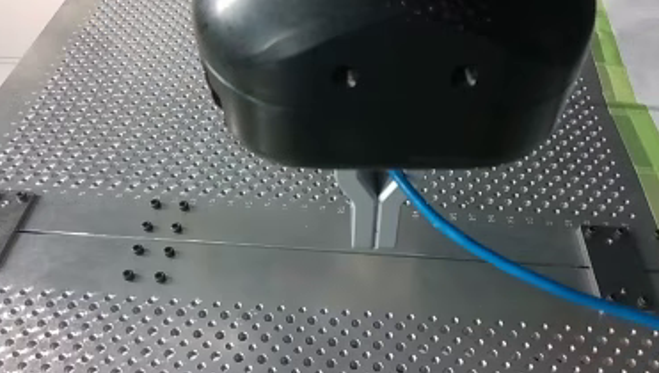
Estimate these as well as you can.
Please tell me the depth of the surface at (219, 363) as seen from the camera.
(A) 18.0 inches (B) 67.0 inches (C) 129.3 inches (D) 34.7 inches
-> A
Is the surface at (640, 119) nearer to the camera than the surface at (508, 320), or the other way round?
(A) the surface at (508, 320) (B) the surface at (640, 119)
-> A
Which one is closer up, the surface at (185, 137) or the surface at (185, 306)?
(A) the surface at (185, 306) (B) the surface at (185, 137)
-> A
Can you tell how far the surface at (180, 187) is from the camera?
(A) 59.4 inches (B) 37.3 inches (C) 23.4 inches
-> C
